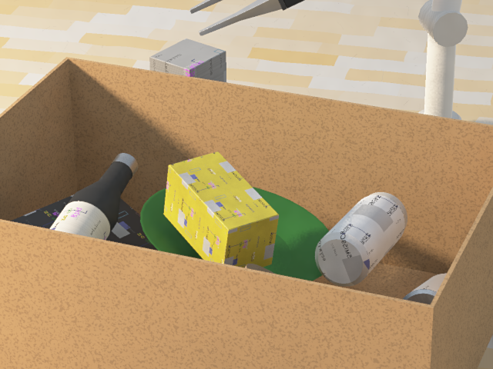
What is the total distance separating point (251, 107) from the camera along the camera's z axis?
2.01 m

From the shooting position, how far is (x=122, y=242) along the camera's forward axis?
1.95 metres

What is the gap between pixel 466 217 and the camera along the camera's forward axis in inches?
77.69

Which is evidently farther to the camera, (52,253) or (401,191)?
(401,191)

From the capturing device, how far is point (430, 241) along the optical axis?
2.01 m

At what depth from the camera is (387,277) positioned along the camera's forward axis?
2021mm

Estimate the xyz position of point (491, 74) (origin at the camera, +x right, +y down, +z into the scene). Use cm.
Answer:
(38.4, -17.2, 253.8)

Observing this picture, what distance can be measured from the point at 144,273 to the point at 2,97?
2.882ft

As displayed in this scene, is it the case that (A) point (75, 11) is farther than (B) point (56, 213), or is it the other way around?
(A) point (75, 11)

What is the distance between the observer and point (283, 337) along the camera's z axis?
1654mm

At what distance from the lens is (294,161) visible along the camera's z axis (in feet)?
6.66

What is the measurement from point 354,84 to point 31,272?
903 mm

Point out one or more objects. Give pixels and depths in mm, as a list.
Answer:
- jar [361, 239]: 1800 mm

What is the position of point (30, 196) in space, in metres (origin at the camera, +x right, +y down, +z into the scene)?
(-0.273, 0.015, 2.050)

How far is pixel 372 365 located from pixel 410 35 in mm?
1137

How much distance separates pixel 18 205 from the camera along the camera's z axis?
2.02m

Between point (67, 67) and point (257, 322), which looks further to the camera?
point (67, 67)

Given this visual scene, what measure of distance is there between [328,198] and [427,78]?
13.76 inches
